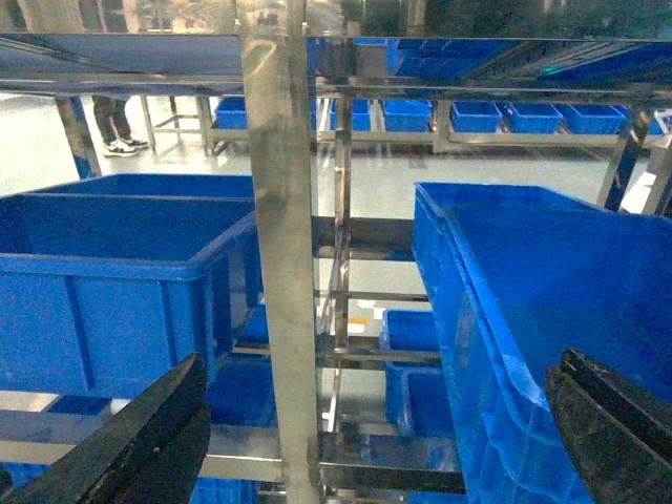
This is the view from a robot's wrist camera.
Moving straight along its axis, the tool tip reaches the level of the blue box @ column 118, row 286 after 0.29m.
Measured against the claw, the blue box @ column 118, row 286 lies left.
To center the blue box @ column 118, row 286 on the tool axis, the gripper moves 0.24m left and 0.17m down.
